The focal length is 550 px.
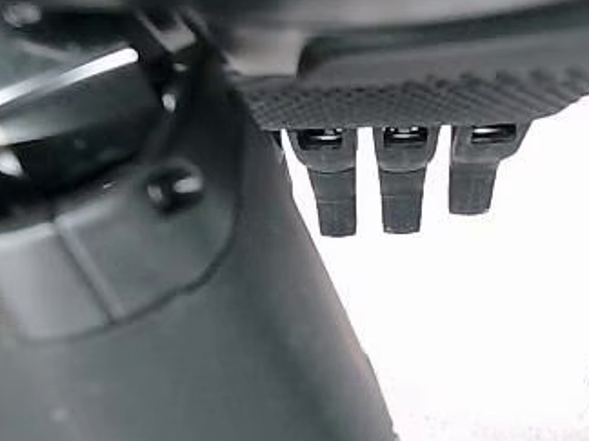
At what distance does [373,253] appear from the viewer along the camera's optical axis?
52.7cm

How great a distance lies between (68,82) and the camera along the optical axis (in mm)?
56

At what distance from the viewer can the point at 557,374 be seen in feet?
1.443

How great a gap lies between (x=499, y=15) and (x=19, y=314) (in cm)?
5.5

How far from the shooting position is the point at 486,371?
466mm

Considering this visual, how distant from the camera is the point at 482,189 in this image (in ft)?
0.503

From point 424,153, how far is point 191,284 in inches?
3.77

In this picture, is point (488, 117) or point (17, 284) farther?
point (488, 117)

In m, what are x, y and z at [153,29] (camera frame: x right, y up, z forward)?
(-0.014, 0.018, 0.057)

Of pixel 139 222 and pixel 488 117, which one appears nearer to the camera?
pixel 139 222

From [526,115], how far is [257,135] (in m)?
0.044

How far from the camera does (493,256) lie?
18.72 inches

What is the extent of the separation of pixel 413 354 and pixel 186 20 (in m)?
0.479

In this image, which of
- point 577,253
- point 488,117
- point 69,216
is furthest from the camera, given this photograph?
point 577,253

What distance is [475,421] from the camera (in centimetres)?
46.4

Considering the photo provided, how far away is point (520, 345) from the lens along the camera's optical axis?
45.6 centimetres

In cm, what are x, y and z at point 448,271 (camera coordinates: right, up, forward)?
(14.1, -4.6, 49.3)

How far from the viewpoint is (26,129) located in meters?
0.057

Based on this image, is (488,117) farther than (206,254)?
Yes

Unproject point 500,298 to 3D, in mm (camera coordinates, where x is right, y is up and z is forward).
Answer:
(182, -69, 468)

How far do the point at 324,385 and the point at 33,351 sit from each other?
0.032m

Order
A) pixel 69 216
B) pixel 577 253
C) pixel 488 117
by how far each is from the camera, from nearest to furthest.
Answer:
1. pixel 69 216
2. pixel 488 117
3. pixel 577 253
